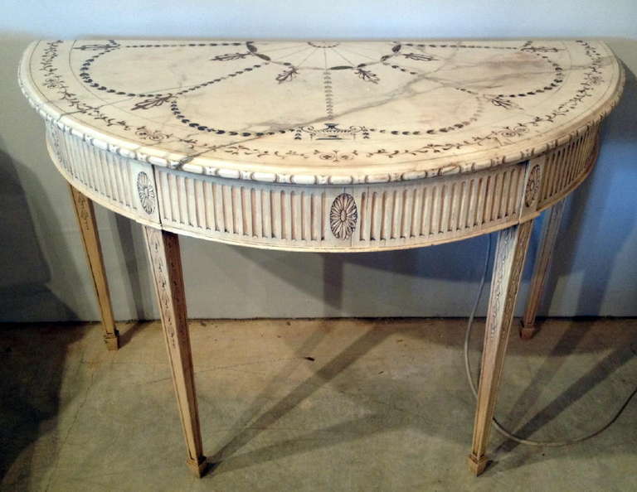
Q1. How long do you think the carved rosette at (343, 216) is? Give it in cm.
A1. Estimated 9.8 cm.

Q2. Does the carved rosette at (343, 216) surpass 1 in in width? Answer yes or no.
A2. Yes.

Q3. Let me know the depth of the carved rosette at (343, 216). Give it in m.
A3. About 2.133 m from the camera.

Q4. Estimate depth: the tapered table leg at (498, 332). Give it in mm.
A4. I'd estimate 2534 mm.

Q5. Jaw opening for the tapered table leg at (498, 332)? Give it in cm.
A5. My estimate is 5.7 cm.

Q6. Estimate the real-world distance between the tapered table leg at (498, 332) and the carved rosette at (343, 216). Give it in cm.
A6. They're about 63.7 cm apart.

